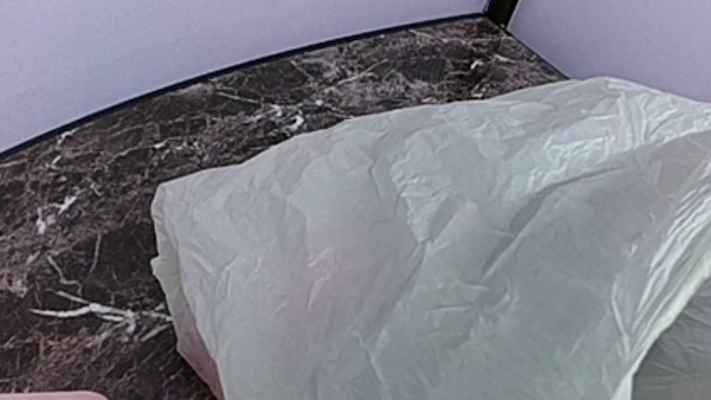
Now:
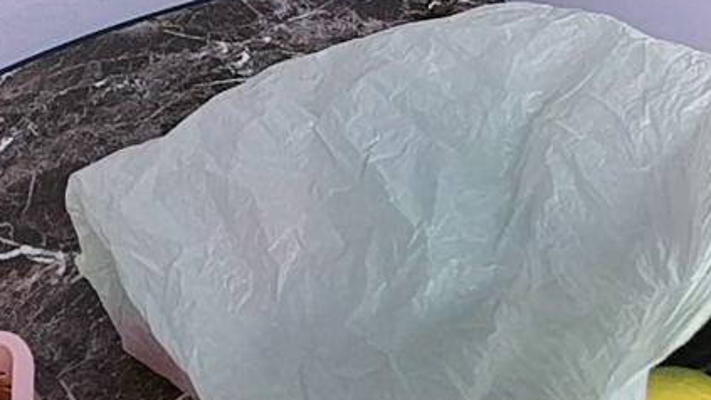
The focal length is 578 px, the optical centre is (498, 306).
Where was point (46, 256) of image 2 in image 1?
[115, 314]
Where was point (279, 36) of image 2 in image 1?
[330, 99]
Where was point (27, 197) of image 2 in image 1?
[94, 256]
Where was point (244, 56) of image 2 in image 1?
[298, 119]
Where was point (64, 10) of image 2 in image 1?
[120, 72]
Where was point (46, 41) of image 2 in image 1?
[102, 101]
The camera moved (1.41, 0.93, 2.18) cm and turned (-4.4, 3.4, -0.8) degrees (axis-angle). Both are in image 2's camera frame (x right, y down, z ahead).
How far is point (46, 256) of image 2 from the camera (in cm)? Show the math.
Same point in image 1: (115, 314)
Lens distortion: too large to triangulate
Estimated depth ≈ 28.8 cm
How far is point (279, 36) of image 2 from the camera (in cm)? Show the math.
Same point in image 1: (330, 99)
Lens distortion: too large to triangulate
Estimated depth ≈ 47.1 cm
